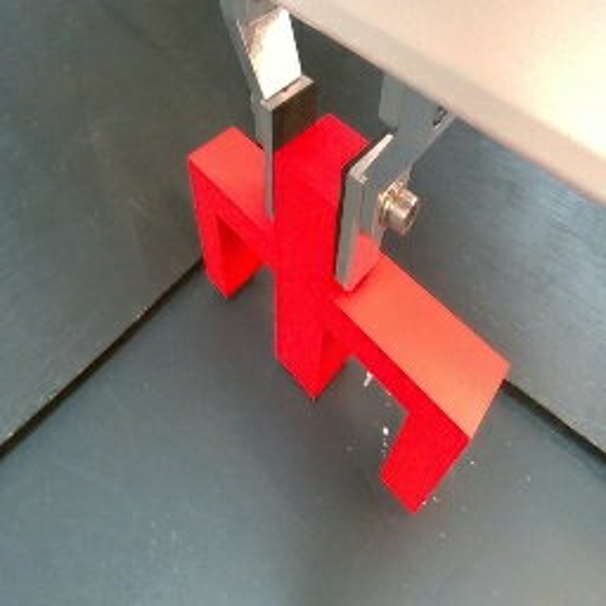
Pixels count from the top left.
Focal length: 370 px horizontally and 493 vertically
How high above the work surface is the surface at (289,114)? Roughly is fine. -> It's 11 cm up.
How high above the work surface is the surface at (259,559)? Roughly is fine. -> Its height is 0 cm.
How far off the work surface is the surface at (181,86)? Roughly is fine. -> Its height is 7 cm.
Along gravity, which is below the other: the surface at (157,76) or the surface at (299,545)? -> The surface at (299,545) is lower.
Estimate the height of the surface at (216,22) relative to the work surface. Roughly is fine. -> It's 8 cm up.
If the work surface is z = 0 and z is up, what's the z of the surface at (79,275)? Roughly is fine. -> It's 3 cm up.
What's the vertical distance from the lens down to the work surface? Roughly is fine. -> It's 18 cm up.
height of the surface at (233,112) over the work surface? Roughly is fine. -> Its height is 5 cm.
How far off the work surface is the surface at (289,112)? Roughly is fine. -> It's 11 cm up.
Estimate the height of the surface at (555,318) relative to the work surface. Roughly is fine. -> Its height is 3 cm.
